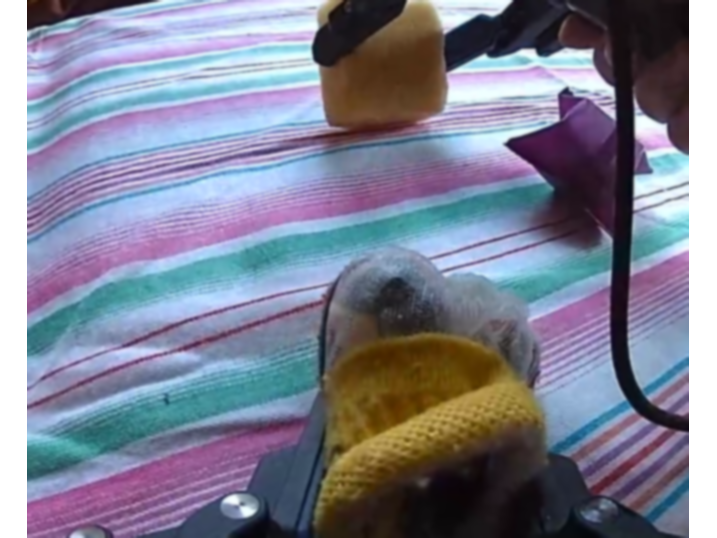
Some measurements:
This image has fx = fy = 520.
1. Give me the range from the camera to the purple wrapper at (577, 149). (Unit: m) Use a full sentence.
The purple wrapper at (577, 149) appears at a camera distance of 0.187 meters.
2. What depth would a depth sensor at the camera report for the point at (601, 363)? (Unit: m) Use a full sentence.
From the lens, the point at (601, 363) is about 0.145 meters away.
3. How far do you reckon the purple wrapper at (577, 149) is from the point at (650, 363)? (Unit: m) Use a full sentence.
The direct distance between the purple wrapper at (577, 149) and the point at (650, 363) works out to 0.090 meters.
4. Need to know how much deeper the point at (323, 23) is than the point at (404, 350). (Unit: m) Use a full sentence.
Compared with the point at (404, 350), the point at (323, 23) is farther from the lens by 0.129 meters.
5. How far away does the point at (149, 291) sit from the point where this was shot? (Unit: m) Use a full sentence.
In camera coordinates, the point at (149, 291) has a depth of 0.154 meters.
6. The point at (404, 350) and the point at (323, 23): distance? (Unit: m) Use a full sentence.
Taking depth into account, the point at (404, 350) and the point at (323, 23) are 0.184 meters apart.
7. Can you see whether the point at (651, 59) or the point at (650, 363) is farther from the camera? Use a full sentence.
Of the point at (651, 59) and the point at (650, 363), the one sitting further away is the point at (650, 363).
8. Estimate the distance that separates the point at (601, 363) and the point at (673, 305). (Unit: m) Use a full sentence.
distance from the point at (601, 363) to the point at (673, 305) is roughly 0.050 meters
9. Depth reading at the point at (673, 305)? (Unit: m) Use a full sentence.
Along the camera's viewing axis, the point at (673, 305) is 0.166 meters out.
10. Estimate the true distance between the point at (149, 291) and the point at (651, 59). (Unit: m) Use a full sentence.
The point at (149, 291) and the point at (651, 59) sit about 0.164 meters from each other.
